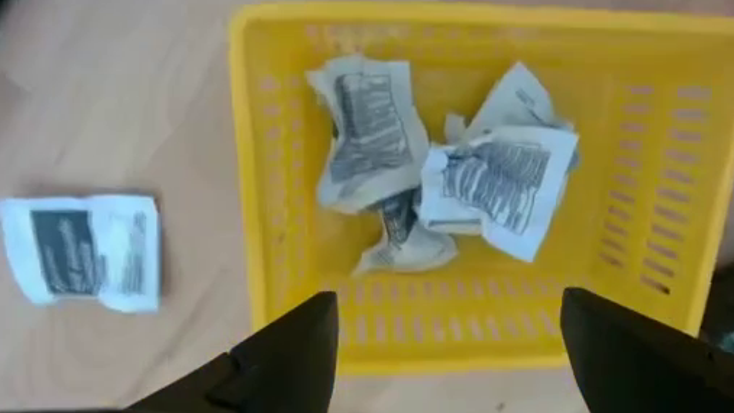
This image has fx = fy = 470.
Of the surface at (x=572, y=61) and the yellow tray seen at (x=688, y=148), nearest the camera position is the yellow tray seen at (x=688, y=148).
